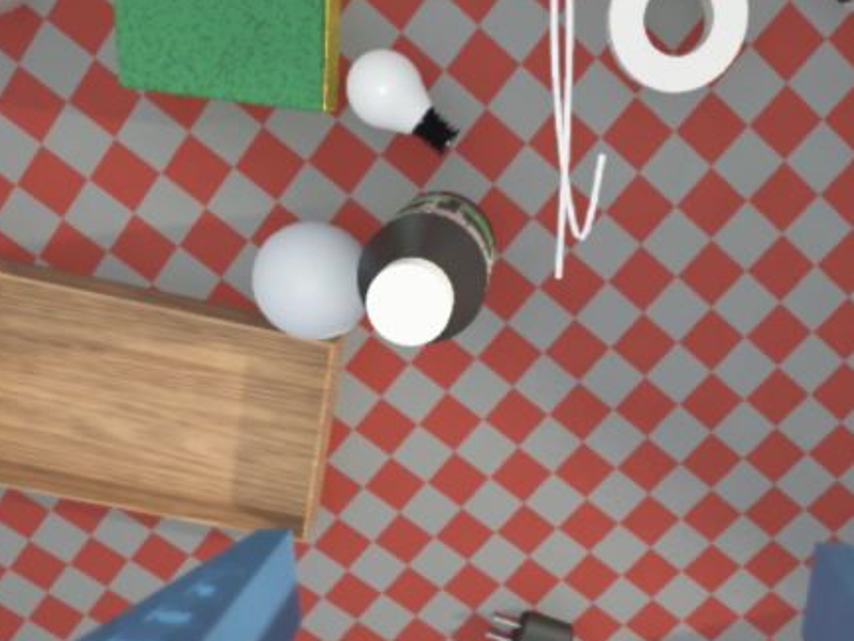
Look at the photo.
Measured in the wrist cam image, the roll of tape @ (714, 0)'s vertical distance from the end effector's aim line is 9.7 centimetres up.
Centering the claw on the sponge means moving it 14.3 centimetres to the left and 8.5 centimetres up.
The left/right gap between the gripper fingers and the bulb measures 7.2 centimetres to the left.
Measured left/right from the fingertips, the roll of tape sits 6.9 centimetres to the right.
